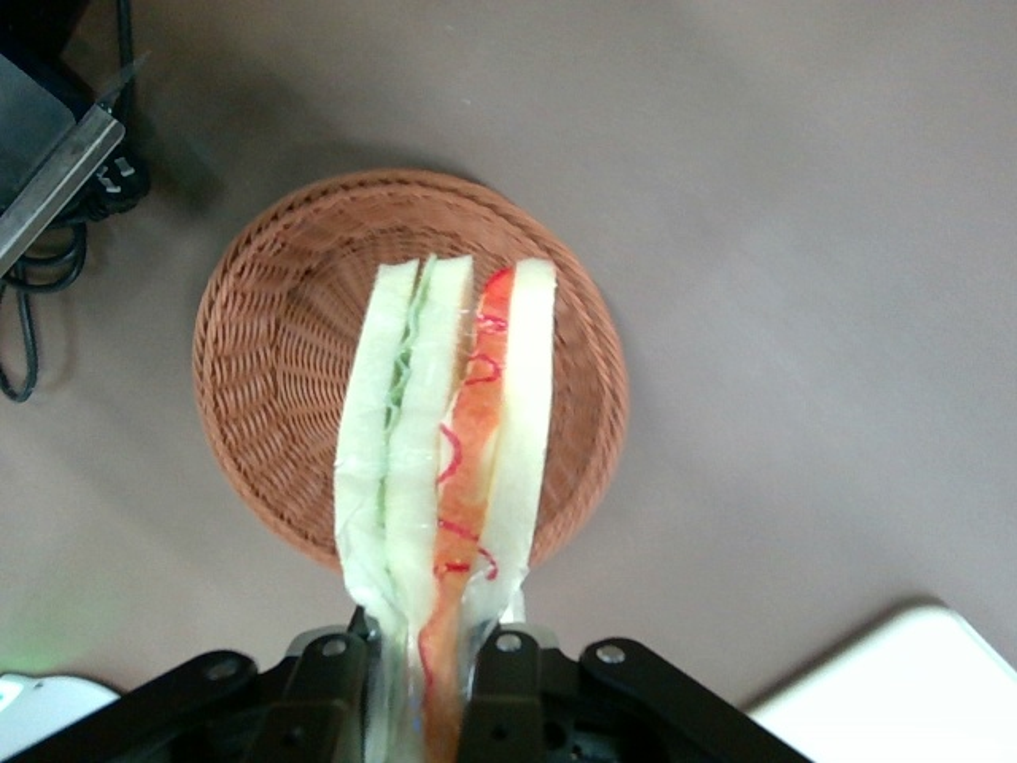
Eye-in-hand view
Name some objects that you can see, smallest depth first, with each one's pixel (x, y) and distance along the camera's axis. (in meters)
black metal device: [69, 162]; 0.376 m
brown wicker basket: [280, 315]; 0.441 m
white rectangular object: [922, 685]; 0.498 m

